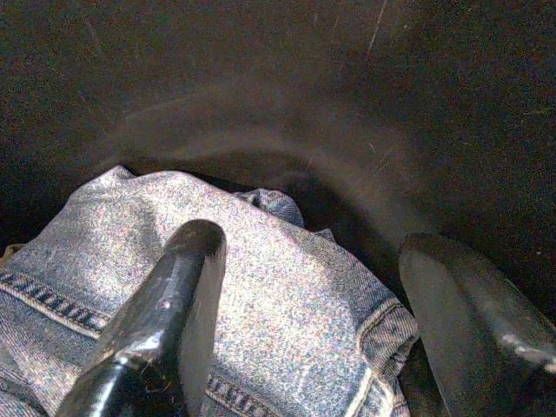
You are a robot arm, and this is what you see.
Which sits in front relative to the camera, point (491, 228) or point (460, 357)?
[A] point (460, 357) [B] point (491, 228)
A
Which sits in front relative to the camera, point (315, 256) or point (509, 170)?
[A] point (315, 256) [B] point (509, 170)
B
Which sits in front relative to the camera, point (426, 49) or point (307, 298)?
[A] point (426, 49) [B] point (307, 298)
A
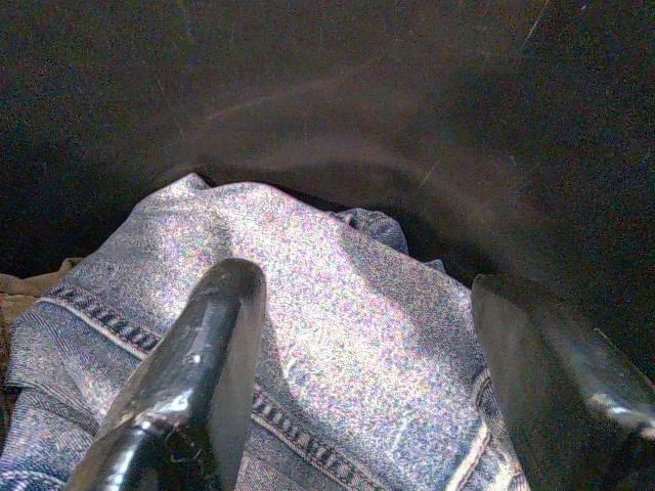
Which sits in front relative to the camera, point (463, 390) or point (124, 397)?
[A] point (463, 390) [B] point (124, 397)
B
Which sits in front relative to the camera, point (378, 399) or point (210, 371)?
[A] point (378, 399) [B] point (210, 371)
B
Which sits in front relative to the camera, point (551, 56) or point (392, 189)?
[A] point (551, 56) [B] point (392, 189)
A
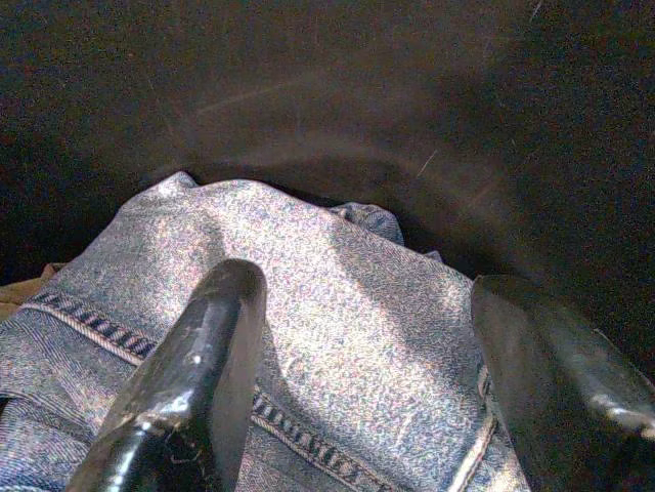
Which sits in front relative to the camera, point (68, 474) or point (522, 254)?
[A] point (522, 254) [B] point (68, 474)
B
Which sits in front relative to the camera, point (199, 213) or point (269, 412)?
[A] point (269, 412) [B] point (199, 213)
A
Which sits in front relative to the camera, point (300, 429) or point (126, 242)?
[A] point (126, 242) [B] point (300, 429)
B
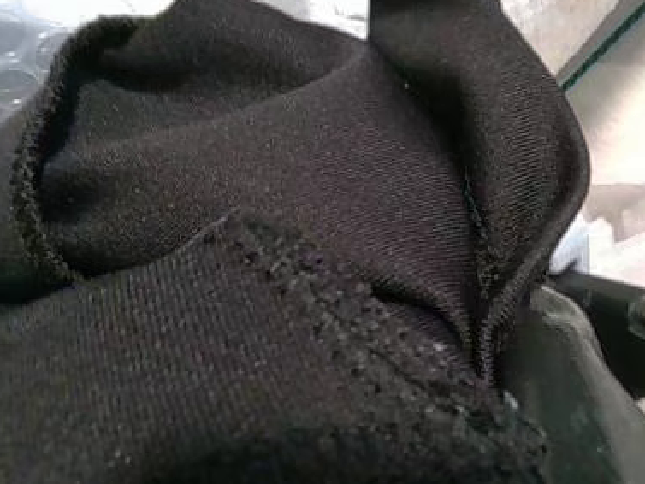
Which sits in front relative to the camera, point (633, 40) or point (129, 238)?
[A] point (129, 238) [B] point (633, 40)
A
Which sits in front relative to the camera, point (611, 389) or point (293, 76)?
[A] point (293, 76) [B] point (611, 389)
B
